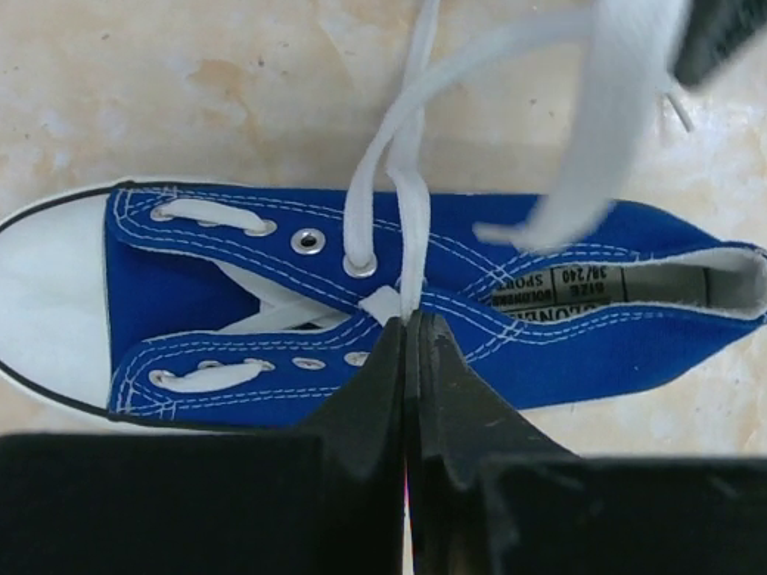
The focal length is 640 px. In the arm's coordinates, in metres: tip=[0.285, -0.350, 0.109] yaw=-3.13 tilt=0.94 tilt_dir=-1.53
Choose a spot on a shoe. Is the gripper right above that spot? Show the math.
Shoe: at (174, 307)
Spot straight below the gripper: (427, 317)
Error right in the picture ≈ -0.077 m
Error up in the picture ≈ 0.004 m
Picture right, in the arm's axes = (cos(yaw), sin(yaw)) = (cos(-3.13), sin(-3.13)) = (-1.000, -0.012)
Picture up, in the arm's axes = (-sin(yaw), cos(yaw)) = (0.012, -1.000)
Move = error right × picture right + error up × picture up = -0.077 × (-1.000, -0.012) + 0.004 × (0.012, -1.000) = (0.077, -0.003) m
New position = tip + move = (0.285, -0.350) + (0.077, -0.003) = (0.362, -0.353) m
Distance to move = √(0.077² + (-0.003)²) = 0.077 m
Lined up (within 0.02 m)? 0.077 ≥ 0.02, so no
